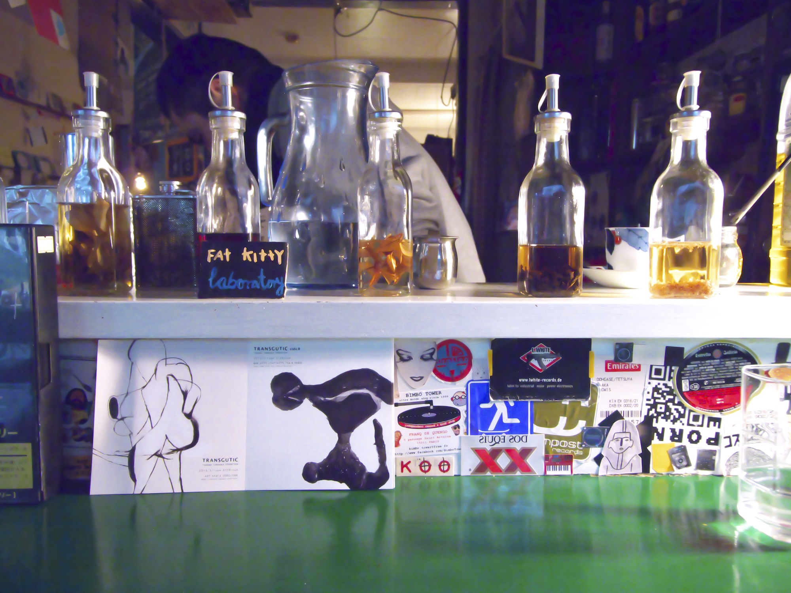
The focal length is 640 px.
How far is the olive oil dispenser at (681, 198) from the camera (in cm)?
58.3
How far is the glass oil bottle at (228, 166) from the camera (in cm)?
59.0
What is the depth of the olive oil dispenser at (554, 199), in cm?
59.3
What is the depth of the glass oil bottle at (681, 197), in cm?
58.3
